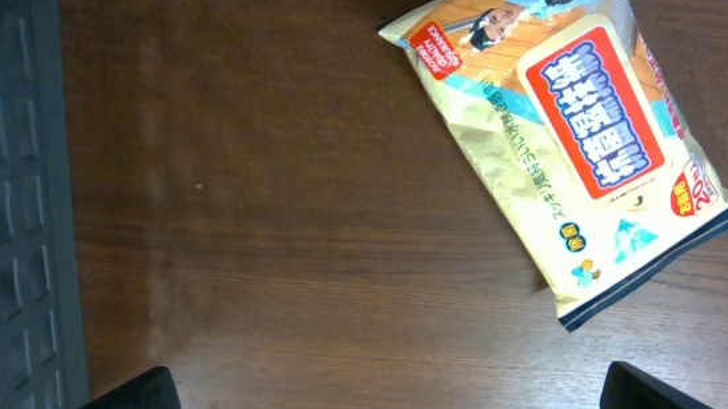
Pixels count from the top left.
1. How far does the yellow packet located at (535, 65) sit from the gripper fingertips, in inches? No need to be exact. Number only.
8
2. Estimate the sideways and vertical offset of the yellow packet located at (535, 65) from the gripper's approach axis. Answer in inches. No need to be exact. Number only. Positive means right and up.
[3, 2]
